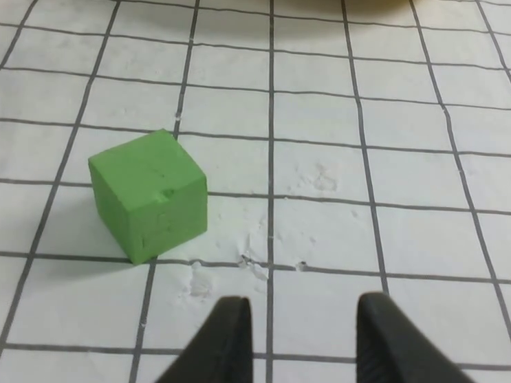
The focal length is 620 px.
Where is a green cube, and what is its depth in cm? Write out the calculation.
Position in the image: (146, 176)
Edges: (126, 143), (177, 245)
Size in pixels = √((177 - 126)² + (245 - 143)²) = 114 px
Real size ≈ 4.6 cm
Depth = focal length · real size / size in pixels = 620 · 4.6 / 114 = 25.0 cm
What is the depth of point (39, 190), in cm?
27.6
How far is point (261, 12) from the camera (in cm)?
40.0
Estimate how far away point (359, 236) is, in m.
0.275
